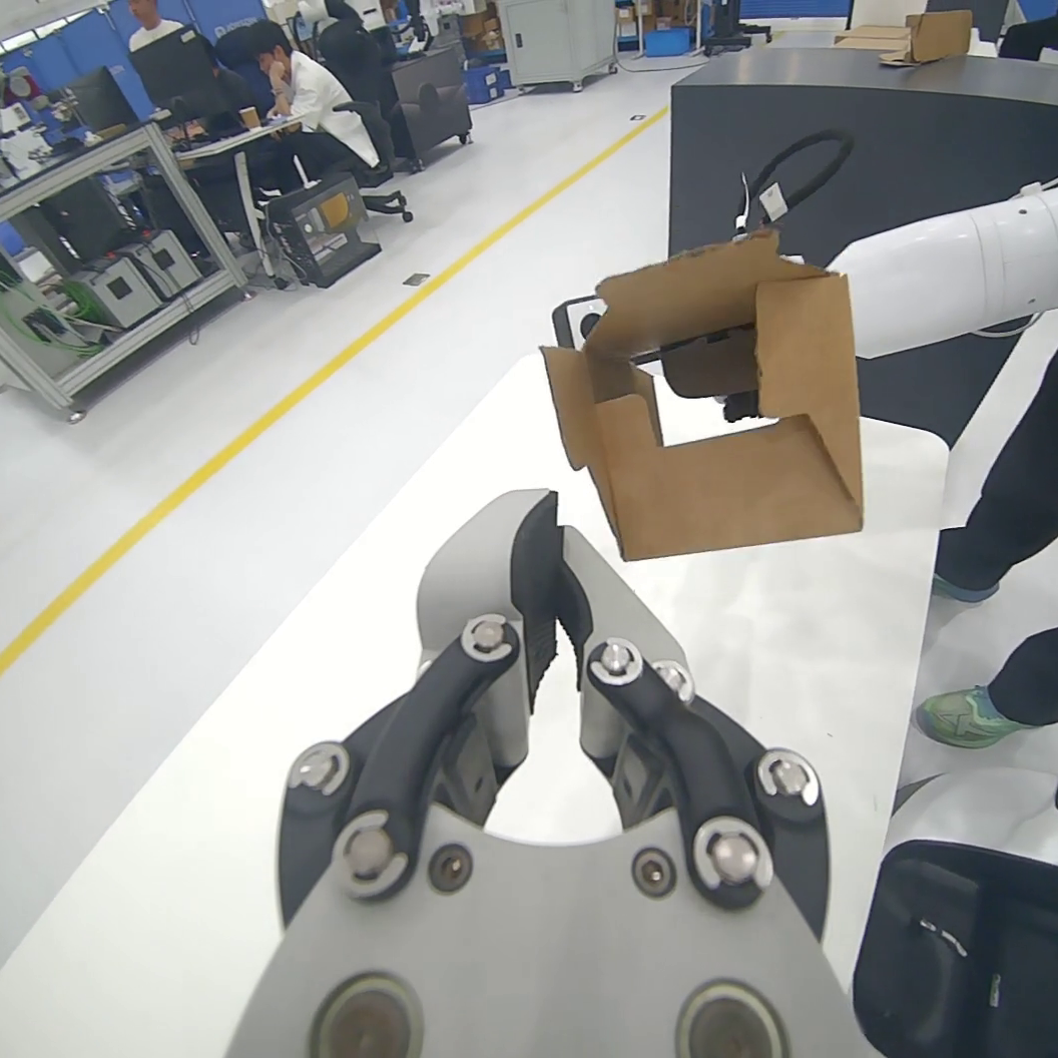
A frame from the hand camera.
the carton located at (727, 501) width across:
89 mm
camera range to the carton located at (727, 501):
161 mm
